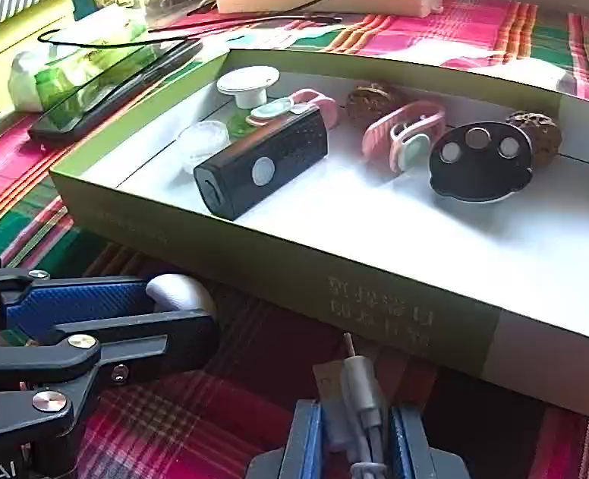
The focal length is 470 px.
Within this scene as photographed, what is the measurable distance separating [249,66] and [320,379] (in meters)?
0.223

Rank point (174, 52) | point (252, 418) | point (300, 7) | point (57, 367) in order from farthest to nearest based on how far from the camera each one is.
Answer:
point (300, 7) > point (174, 52) > point (252, 418) > point (57, 367)

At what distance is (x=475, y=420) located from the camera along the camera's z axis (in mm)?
123

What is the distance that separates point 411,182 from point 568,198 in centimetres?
7.3

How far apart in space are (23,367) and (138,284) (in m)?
0.067

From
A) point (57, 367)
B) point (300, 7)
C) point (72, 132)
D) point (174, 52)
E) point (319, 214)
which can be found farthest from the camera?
point (300, 7)

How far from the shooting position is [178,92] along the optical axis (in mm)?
260

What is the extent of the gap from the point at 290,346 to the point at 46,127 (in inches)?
11.63

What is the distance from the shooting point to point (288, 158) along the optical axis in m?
0.210

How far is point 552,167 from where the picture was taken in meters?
0.201

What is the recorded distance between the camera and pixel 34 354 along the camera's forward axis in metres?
0.092

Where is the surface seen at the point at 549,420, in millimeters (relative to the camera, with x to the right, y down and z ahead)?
(76, 53, 116)

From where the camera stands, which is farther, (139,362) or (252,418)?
(252,418)

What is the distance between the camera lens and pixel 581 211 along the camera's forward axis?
17.6 cm

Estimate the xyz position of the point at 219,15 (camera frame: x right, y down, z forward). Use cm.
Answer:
(-9.5, -27.1, 51.4)

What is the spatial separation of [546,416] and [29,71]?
443 millimetres

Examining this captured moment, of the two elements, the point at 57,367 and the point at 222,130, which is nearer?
the point at 57,367

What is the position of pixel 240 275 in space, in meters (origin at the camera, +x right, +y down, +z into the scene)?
(-0.019, 0.012, 0.163)

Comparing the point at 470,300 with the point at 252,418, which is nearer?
the point at 470,300

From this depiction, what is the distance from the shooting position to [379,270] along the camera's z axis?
0.121 m

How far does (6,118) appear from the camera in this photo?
0.407 meters

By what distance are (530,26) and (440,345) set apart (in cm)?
39.4

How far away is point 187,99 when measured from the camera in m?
0.267
